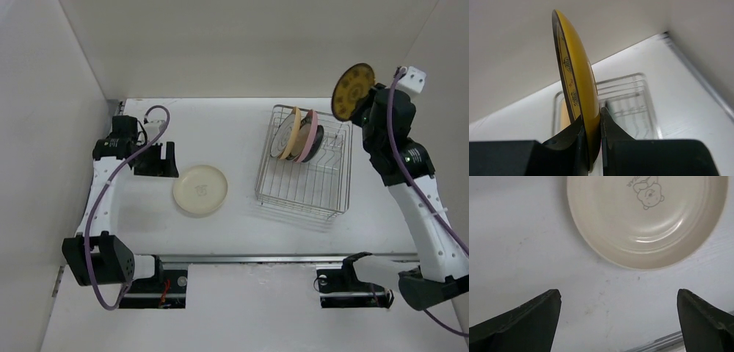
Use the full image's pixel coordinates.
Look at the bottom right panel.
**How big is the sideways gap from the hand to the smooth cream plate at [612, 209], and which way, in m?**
Left by 0.010 m.

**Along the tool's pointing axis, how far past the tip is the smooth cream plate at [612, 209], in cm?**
About 15.9 cm.

